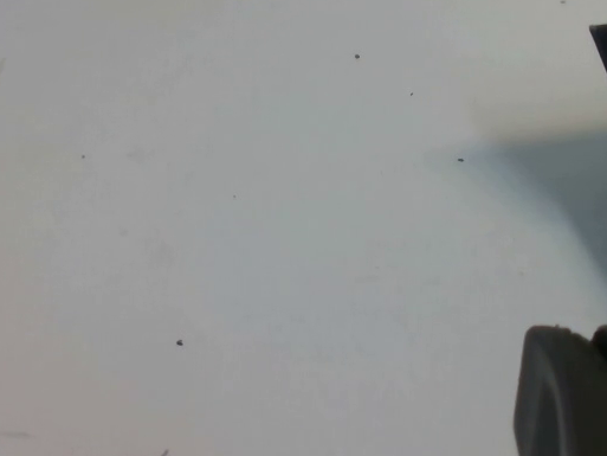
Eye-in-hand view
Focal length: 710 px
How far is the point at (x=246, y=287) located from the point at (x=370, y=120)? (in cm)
12.8 centimetres
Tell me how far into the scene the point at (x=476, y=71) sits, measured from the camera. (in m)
0.399 metres
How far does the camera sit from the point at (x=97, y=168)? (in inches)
15.2 inches
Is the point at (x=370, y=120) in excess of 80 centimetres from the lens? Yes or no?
no
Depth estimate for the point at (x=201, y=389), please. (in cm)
27.2 centimetres
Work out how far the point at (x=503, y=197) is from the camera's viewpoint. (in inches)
12.7 inches
